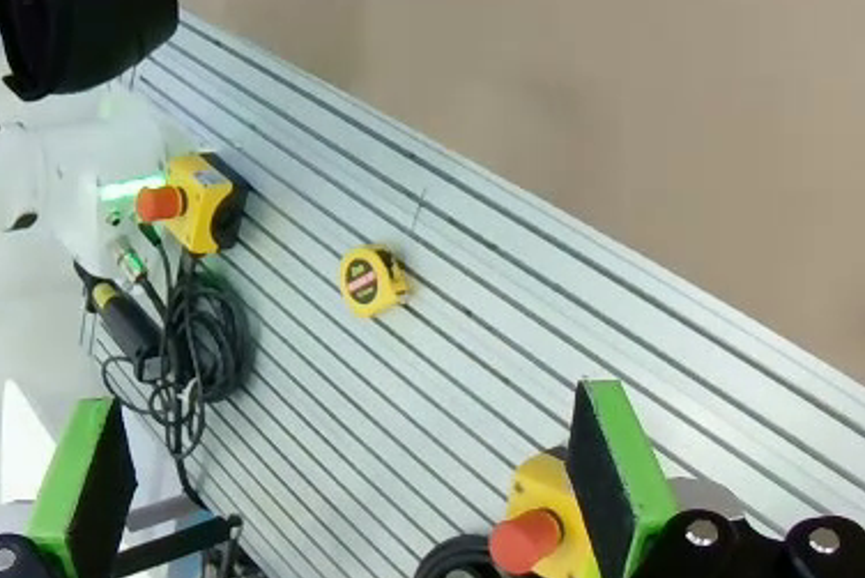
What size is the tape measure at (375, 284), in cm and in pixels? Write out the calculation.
Real span ≈ 6.1 cm
Opposite edges: (356, 247), (388, 310)
Apparent span = √((388 − 356)² + (310 − 247)²) = 71 px
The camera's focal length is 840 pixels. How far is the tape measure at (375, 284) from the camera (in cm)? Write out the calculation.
Depth = focal length × real span / apparent span = 840 × 6.1 / 71 = 72.2 cm
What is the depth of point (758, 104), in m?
0.343
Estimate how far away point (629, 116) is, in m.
0.393
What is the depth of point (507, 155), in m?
0.450
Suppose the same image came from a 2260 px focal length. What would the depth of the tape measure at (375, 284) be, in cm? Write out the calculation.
Depth = focal length × real span / apparent span = 2260 × 6.1 / 71 = 194.2 cm
